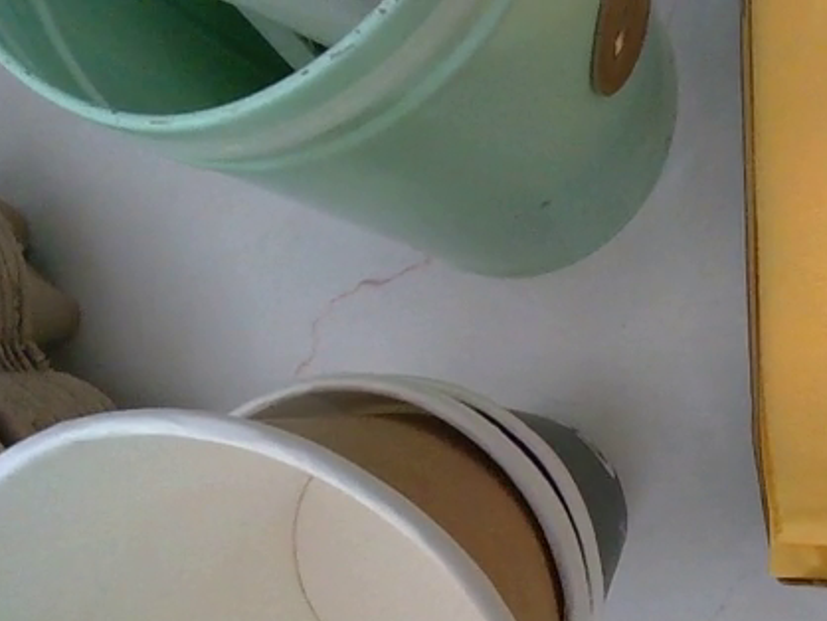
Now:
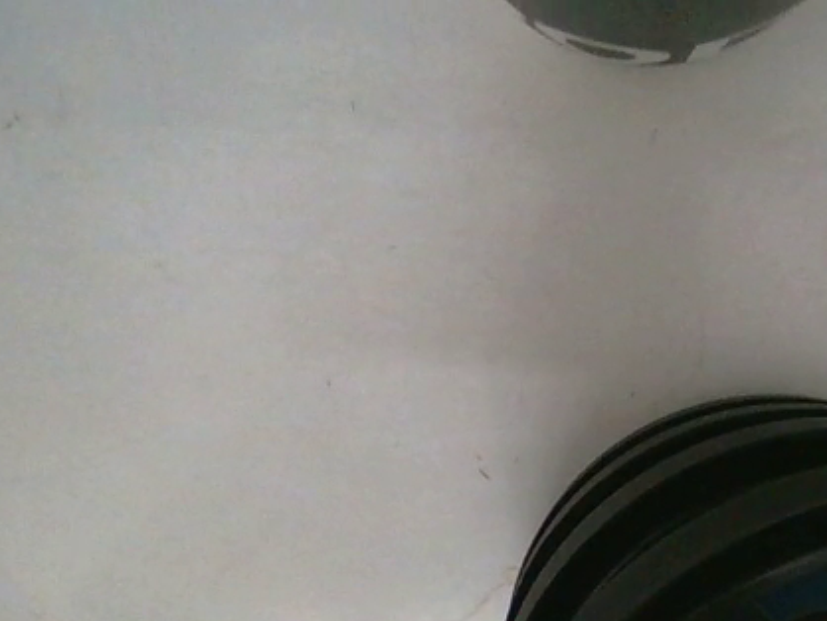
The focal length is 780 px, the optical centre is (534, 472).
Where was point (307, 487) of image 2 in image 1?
out of view
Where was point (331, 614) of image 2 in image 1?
out of view
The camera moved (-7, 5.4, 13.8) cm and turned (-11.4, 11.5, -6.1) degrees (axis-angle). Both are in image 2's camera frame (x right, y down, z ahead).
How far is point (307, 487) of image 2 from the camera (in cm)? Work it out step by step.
In image 1: out of view, so can't triangulate
Depth ≈ 15.6 cm
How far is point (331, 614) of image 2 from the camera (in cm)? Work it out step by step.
In image 1: out of view, so can't triangulate
Depth ≈ 16.3 cm
